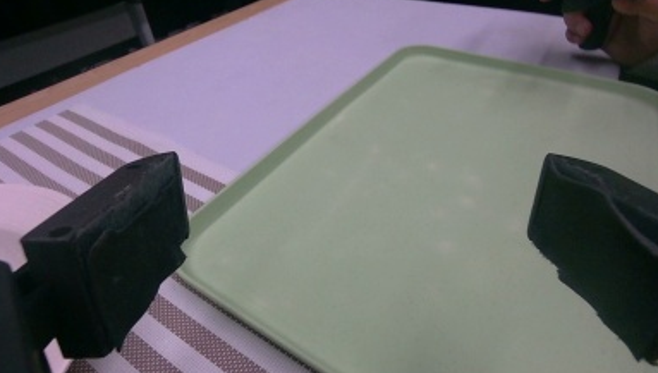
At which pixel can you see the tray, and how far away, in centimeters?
[447,226], 24.3 centimeters

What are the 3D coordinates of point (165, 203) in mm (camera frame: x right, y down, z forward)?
(-36, 4, 81)

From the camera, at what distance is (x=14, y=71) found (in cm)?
142.7

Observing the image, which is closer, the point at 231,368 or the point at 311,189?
the point at 231,368

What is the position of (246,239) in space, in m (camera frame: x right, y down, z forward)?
(-0.053, 0.034, 0.239)

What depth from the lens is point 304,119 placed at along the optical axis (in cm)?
35.4

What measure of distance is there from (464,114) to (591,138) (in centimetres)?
10.6

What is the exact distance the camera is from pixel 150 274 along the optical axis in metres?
0.075

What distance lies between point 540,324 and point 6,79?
1898mm

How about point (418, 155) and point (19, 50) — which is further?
point (19, 50)

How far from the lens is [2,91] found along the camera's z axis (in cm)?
138.0

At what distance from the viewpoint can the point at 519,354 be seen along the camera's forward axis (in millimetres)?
179

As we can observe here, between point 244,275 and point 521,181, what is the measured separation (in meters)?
0.207

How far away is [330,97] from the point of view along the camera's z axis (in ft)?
1.265

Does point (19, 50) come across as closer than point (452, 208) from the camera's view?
No

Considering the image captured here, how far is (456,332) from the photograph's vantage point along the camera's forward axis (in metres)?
0.189

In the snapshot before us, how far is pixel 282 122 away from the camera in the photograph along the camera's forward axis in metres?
0.351

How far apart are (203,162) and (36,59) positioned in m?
1.623
